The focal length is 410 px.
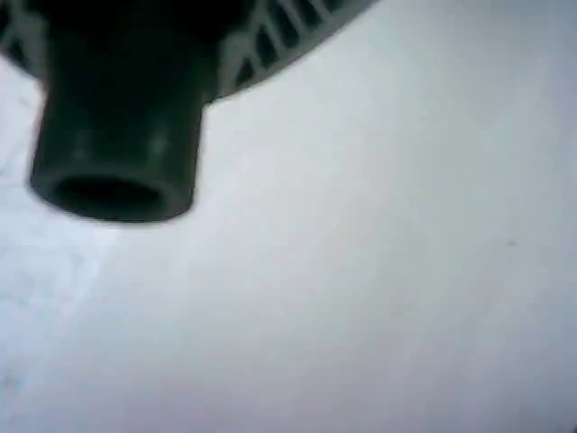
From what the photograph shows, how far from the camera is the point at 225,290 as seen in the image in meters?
0.226

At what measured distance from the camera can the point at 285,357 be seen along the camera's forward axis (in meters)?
0.232

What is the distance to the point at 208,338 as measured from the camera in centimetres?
22.9

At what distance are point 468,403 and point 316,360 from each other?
0.093 metres

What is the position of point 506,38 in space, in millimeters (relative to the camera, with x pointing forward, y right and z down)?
(213, 116, -89)

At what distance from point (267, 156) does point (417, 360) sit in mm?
144

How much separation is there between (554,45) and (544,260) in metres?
0.115

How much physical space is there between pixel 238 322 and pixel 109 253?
0.260ft

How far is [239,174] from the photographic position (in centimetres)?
21.8

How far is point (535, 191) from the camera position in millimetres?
224

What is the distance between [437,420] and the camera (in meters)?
0.240

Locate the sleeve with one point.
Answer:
(112, 149)

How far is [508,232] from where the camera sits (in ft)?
0.742

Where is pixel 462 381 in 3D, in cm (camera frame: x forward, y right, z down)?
(23.7, 10.3, 9.9)

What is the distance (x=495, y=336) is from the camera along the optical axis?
0.234m
